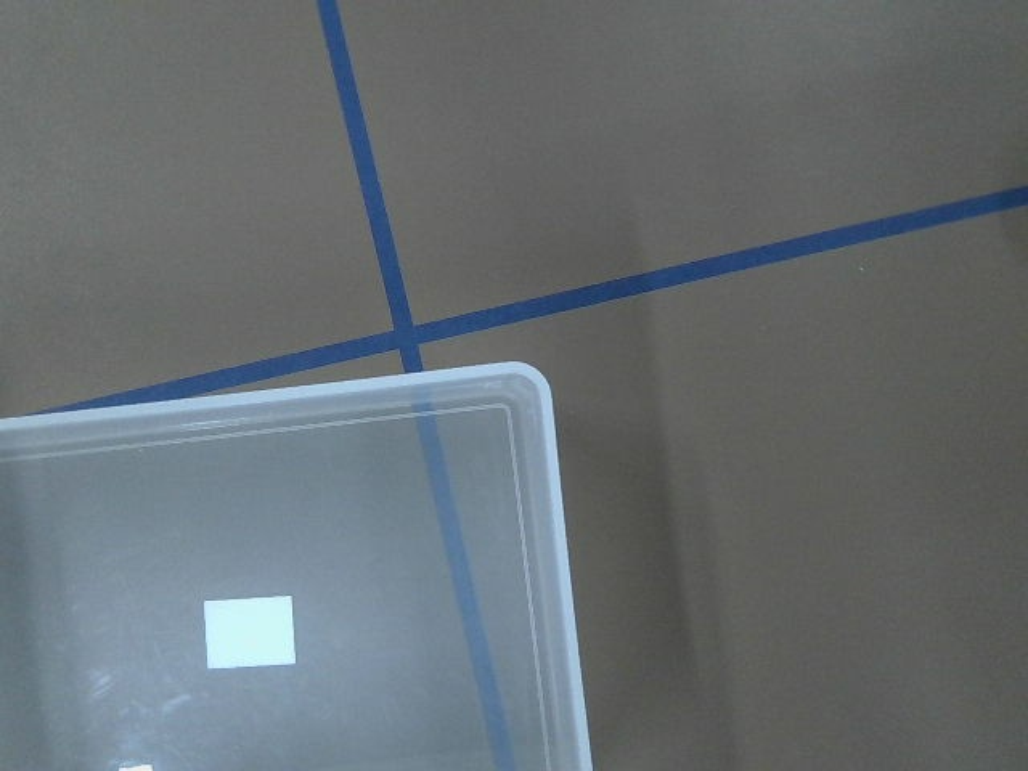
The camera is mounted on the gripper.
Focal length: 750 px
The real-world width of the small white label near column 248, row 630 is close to 4.4 cm.
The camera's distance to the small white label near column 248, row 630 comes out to 38.2 cm.
